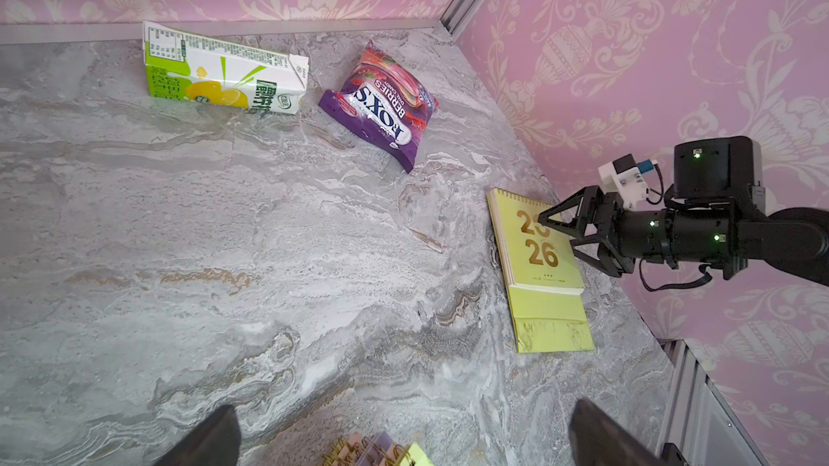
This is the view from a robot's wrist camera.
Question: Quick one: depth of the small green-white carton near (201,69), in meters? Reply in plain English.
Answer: The small green-white carton near (201,69) sits 0.30 m from the camera.

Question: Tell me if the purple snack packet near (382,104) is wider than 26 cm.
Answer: No

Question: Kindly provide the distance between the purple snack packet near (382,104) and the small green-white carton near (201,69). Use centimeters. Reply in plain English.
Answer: The distance of the purple snack packet near (382,104) from the small green-white carton near (201,69) is about 19 cm.

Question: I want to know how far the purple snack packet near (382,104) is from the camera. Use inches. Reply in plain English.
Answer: From the lens, the purple snack packet near (382,104) is about 16 in away.

